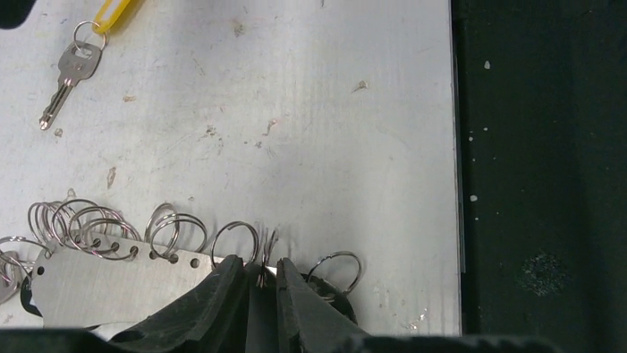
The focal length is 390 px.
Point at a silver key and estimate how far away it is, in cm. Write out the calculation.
Location: (78, 62)
Opposite edges: (45, 129), (87, 44)
Span in the image = √((87 − 45)² + (129 − 44)²) = 95 px
Real span ≈ 5.3 cm
Depth = focal length × real span / span in the image = 390 × 5.3 / 95 = 21.8 cm
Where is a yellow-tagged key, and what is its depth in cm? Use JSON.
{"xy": [105, 22], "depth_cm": 20.6}
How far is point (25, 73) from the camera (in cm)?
22.0
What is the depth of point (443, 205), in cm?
15.0
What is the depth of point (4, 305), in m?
0.187
